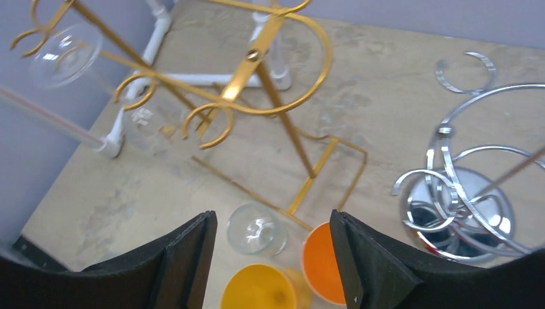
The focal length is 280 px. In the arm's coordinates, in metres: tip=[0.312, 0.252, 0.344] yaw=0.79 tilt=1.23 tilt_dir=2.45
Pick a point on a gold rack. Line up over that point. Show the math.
Gold rack: at (252, 65)
Where the gripper would land: (315, 242)
Error right in the picture ≈ -0.014 m
Error up in the picture ≈ 0.097 m
Picture right, in the arm's axes = (cos(yaw), sin(yaw)) = (cos(0.79), sin(0.79)) = (0.704, 0.710)
Picture up, in the arm's axes = (-sin(yaw), cos(yaw)) = (-0.710, 0.704)
Move = error right * picture right + error up * picture up = -0.014 * (0.704, 0.710) + 0.097 * (-0.710, 0.704) = (-0.079, 0.058) m
New position = tip + move = (0.312, 0.252) + (-0.079, 0.058) = (0.233, 0.310) m
Length of the move = sqrt((-0.079)^2 + 0.058^2) = 0.098 m
Lined up to begin with (within 0.02 m)? 0.098 >= 0.02, so no
